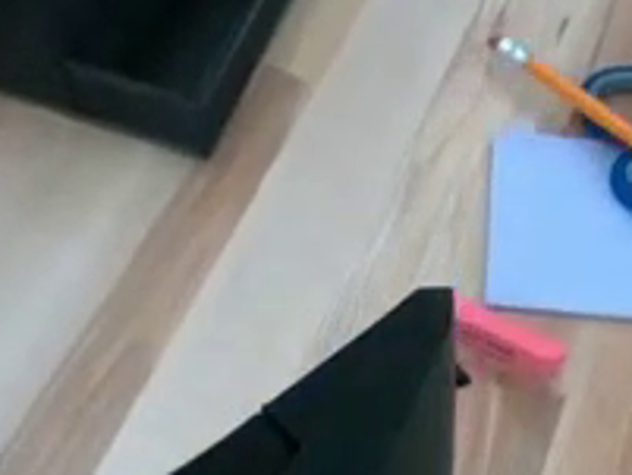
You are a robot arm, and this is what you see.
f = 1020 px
Question: How much is the distance from pixel (630, 454) to pixel (416, 460)? (Unit: cm) Just the number.
Answer: 28.1

Question: Which would the camera see as farther away: pixel (630, 454) or pixel (265, 117)?
Answer: pixel (265, 117)

Question: depth from camera for pixel (570, 316)
(Unit: cm) Just the number.
Answer: 36.2

Question: What distance is there between pixel (165, 250) and pixel (570, 316)? (Unit: cm) Just the number.
Answer: 14.7

Question: From where the camera is, is pixel (416, 460) the more distant one compared to pixel (353, 165)? Reply YES or NO.
Answer: NO.

Question: Tell me how far into the scene pixel (463, 297) sits, measured from the camera. (Unit: cm) Just the number.
Answer: 36.7

Question: Can you tell how far pixel (165, 250) is from the camera? (Unit: cm) Just the number.
Answer: 37.7

Question: Calculate the distance from pixel (265, 117) to pixel (463, 297). (Unit: cm) Just the number.
Answer: 10.6

